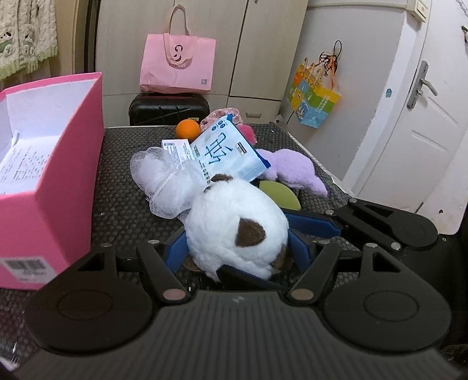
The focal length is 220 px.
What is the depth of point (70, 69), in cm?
79.2
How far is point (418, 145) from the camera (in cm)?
78.8
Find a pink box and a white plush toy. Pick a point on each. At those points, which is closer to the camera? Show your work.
Pink box: pixel (50, 175), depth ≈ 9.8 cm
White plush toy: pixel (234, 228), depth ≈ 12.7 cm
Comparison: 9.8 < 12.7
Answer: pink box
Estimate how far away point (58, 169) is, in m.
0.11
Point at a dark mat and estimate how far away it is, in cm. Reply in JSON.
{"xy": [123, 199], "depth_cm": 23.0}
